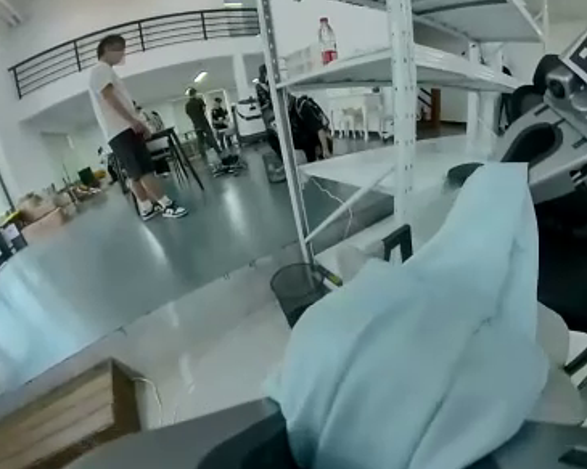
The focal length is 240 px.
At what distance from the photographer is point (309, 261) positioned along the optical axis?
122.3cm

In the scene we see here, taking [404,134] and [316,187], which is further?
[316,187]

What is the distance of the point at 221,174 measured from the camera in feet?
10.100

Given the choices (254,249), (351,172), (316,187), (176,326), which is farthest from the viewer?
(316,187)

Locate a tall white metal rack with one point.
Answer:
(388,65)

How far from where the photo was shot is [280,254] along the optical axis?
3.955 feet

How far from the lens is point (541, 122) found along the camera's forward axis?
0.465 feet

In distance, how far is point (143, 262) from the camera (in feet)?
4.572

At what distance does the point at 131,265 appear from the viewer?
1.395 m

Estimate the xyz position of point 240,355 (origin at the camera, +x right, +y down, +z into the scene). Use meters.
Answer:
(-0.257, 0.548, 1.029)

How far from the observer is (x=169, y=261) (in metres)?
1.338

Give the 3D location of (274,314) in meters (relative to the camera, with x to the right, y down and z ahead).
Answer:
(-0.107, 0.410, 1.218)

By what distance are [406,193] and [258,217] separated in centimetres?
117.7

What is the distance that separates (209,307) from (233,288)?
0.478ft

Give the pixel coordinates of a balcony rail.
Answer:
(131, 36)

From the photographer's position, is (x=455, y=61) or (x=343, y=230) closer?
(x=455, y=61)

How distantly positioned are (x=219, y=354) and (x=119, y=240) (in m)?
1.446

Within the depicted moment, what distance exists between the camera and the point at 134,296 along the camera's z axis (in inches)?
43.49

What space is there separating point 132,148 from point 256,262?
158.0 centimetres
